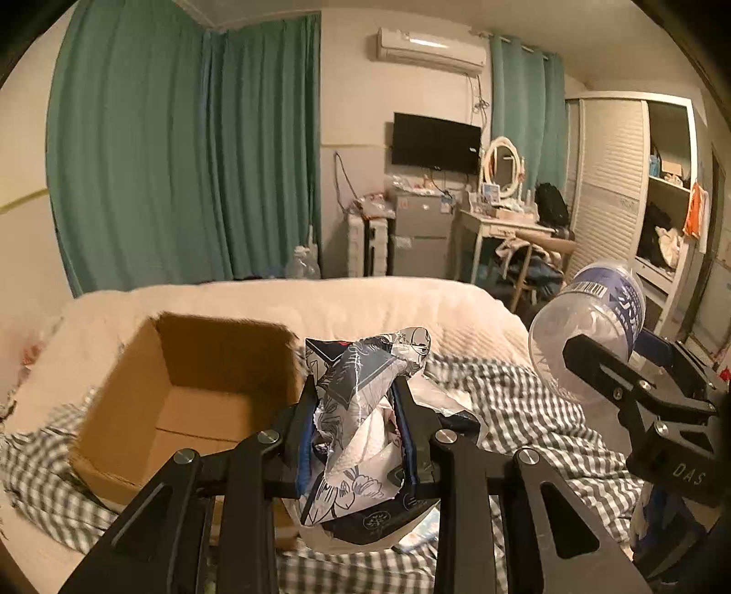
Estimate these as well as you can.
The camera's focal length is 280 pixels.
> Is the cardboard box at (x=182, y=411) at a shallower depth than the crumpled wrapper at (x=365, y=365)?
nope
> Report the point-to-point distance between the crumpled wrapper at (x=365, y=365) and the checked blanket at (x=525, y=411). Round it. Write numbers in words.
eighteen inches
> distance from camera to point (x=187, y=409)? Round it. Write numbers in words.
fifteen inches
> Is it point (x=316, y=205) or the checked blanket at (x=525, y=411) that's closer to the camera?
the checked blanket at (x=525, y=411)
> If you measured from the camera, would point (x=570, y=337) or point (x=176, y=151) be closer?
point (x=570, y=337)
